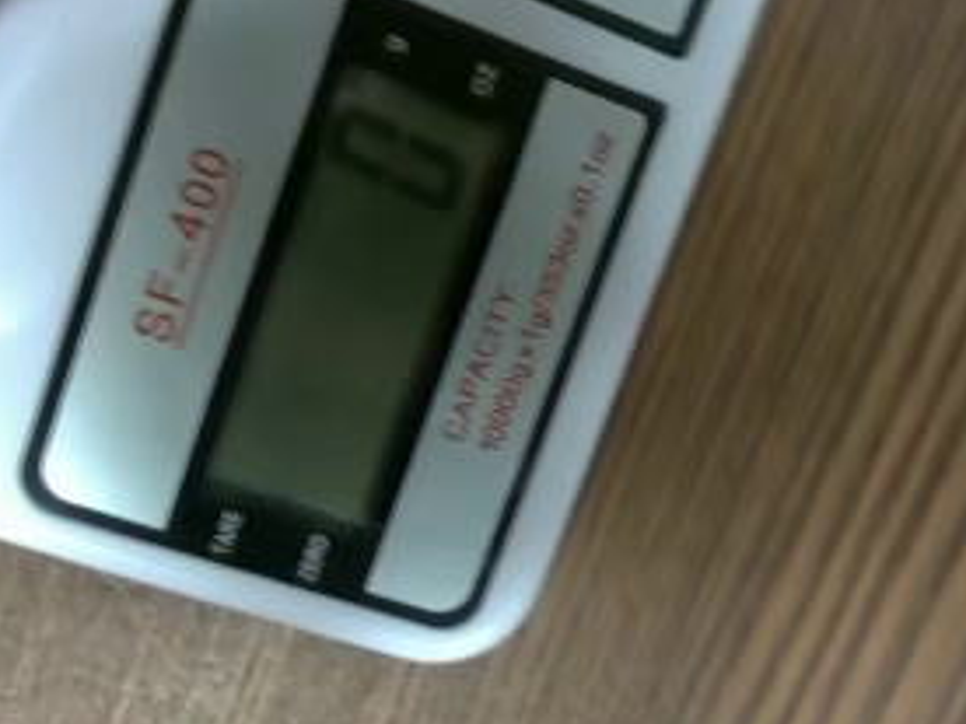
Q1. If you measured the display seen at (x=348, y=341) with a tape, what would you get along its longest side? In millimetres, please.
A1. 50 mm.

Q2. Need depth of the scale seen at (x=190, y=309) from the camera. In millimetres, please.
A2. 128 mm.

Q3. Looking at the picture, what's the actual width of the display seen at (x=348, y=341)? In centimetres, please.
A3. 2 cm.

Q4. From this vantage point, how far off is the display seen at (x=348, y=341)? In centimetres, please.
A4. 13 cm.

